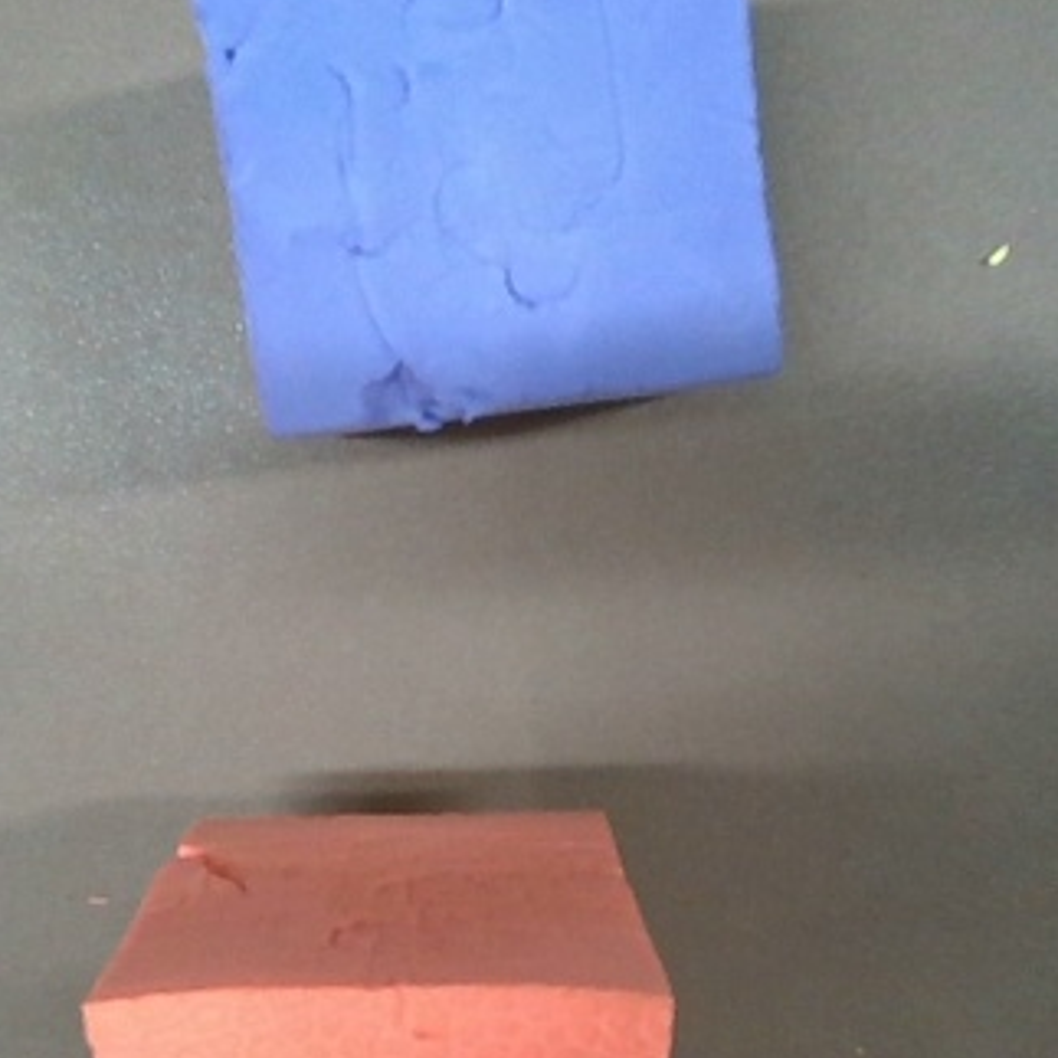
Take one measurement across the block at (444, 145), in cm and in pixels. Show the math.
Actual size ≈ 6.0 cm
Edge pixels: (227, 180), (754, 97)
Size in pixels = sqrt((754 - 227)^2 + (180 - 97)^2) = 533 px
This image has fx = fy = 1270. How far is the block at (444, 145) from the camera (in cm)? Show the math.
Depth = focal length * actual size / size in pixels = 1270 * 6.0 / 533 = 14.3 cm
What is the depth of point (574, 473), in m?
0.21
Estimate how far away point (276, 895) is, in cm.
16.2
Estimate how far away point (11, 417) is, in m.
0.20
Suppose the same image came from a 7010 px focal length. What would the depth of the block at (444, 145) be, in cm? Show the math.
Depth = focal length * actual size / size in pixels = 7010 * 6.0 / 533 = 78.9 cm
